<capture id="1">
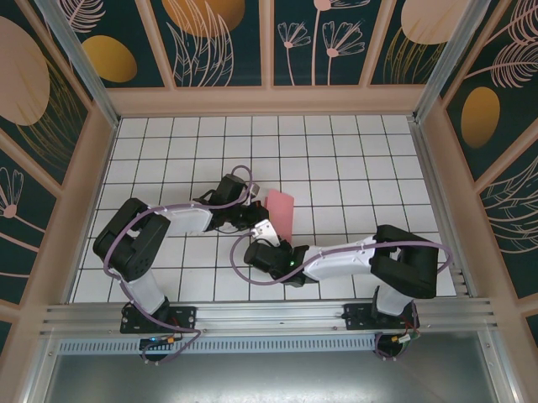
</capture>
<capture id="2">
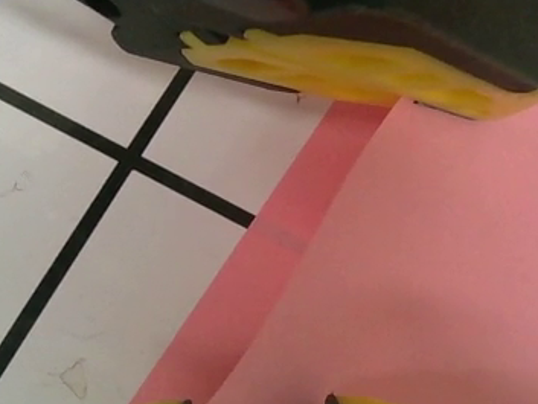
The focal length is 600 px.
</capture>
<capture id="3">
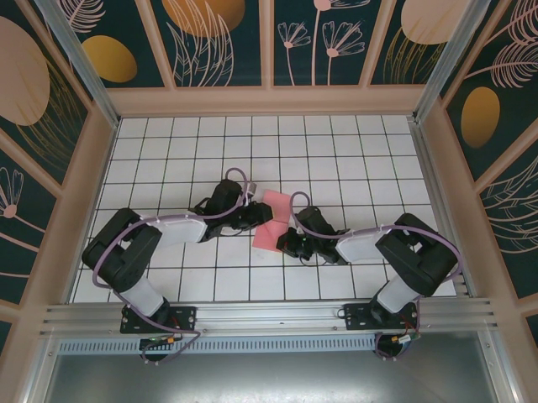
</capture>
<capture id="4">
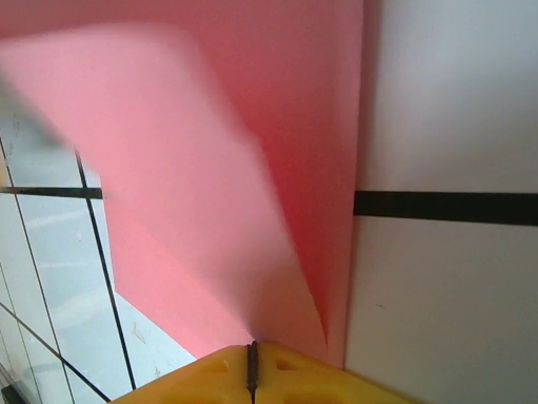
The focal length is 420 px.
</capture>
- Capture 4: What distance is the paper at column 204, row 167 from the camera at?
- 90 millimetres
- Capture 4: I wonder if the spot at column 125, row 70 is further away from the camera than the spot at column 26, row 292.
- no
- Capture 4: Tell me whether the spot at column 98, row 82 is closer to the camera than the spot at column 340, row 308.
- no
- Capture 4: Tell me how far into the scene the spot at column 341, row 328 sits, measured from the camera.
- 75 millimetres
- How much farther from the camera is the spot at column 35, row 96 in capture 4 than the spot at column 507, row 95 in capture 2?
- 70 millimetres
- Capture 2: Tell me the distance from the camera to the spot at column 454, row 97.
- 95 millimetres
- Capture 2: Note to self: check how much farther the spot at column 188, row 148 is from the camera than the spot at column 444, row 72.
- 73 millimetres
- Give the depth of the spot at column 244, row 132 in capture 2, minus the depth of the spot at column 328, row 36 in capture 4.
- 89 millimetres
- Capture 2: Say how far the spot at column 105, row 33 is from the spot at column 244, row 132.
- 45 millimetres
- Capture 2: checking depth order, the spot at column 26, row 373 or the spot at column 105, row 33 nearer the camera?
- the spot at column 26, row 373
